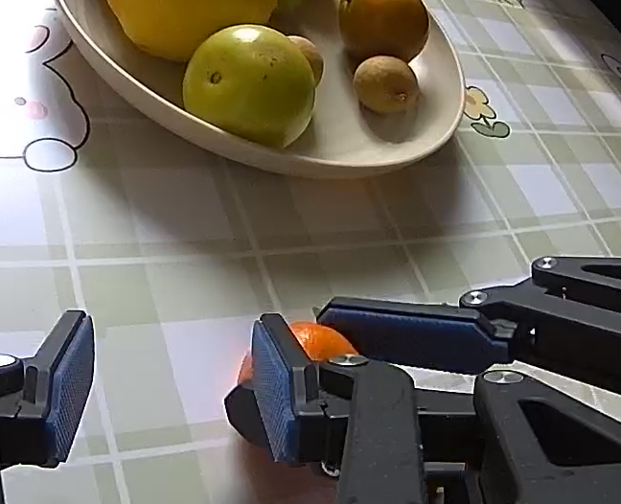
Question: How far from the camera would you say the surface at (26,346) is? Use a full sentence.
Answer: Along the camera's viewing axis, the surface at (26,346) is 18.3 centimetres out.

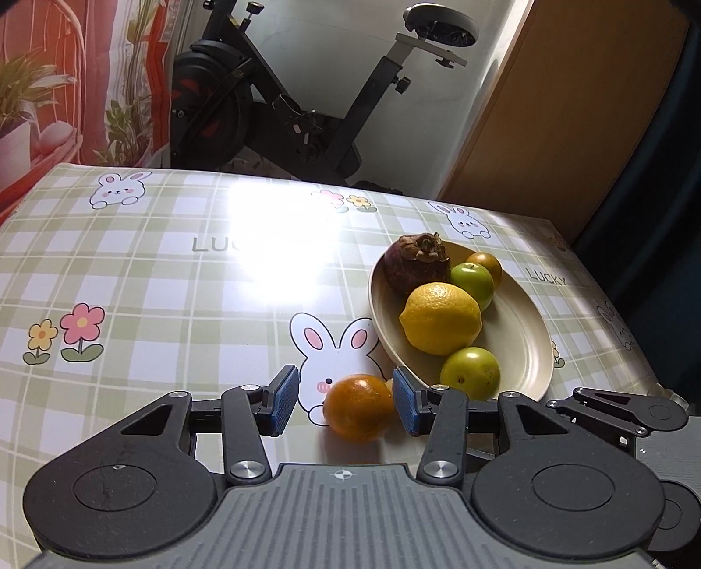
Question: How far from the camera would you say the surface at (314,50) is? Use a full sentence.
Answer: Along the camera's viewing axis, the surface at (314,50) is 94.2 centimetres out.

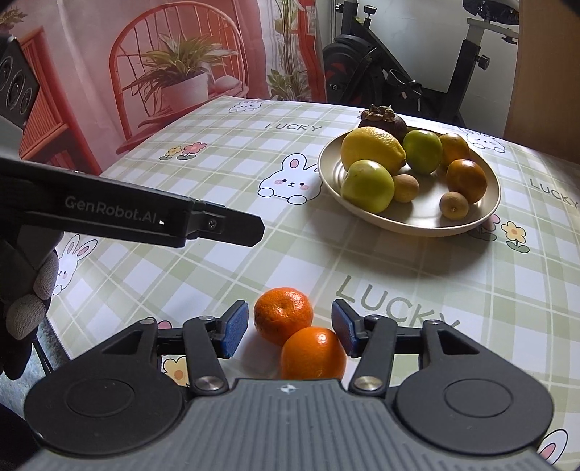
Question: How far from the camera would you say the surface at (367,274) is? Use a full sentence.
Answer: Along the camera's viewing axis, the surface at (367,274) is 19.0 centimetres out.

